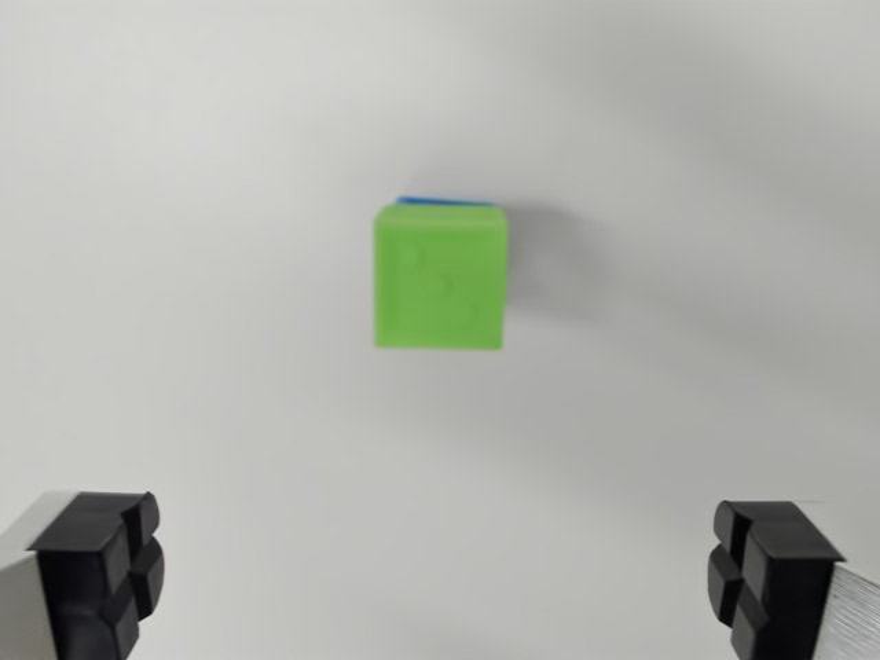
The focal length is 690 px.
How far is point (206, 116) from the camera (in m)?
0.362
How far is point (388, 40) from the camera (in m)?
0.352
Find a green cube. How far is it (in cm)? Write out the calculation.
Location: (442, 253)
Edges: (376, 276), (505, 276)
Apparent span = 505 - 376 = 129 px
Real span ≈ 5.3 cm
Distance = focal length × real span / apparent span = 690 × 5.3 / 129 = 28.3 cm
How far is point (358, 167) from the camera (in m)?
0.370
